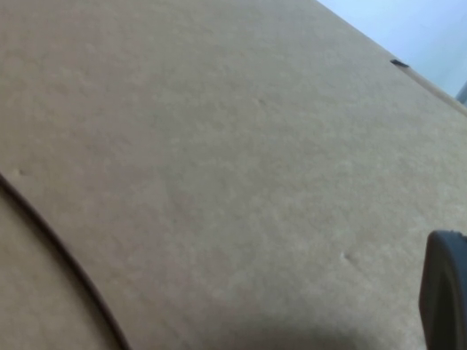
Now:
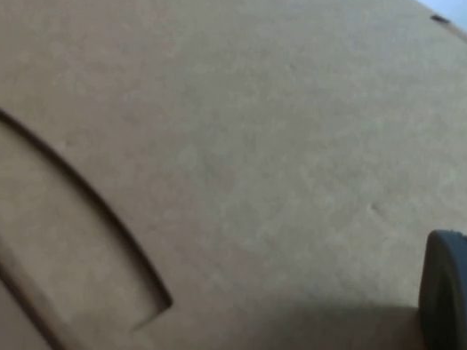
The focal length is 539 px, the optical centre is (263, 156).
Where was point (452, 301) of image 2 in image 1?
on the gripper
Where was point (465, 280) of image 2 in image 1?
on the gripper
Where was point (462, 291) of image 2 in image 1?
on the gripper
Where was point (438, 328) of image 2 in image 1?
on the gripper
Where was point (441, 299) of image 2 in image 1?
on the gripper
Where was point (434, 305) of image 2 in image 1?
on the gripper
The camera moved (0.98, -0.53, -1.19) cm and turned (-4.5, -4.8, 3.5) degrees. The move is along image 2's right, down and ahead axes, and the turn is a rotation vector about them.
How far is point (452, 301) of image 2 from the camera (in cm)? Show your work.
In image 1: it moves with the camera, so can't triangulate
Depth: about 9.0 cm
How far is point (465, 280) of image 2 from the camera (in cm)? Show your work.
In image 1: it moves with the camera, so can't triangulate
Depth: about 9.2 cm
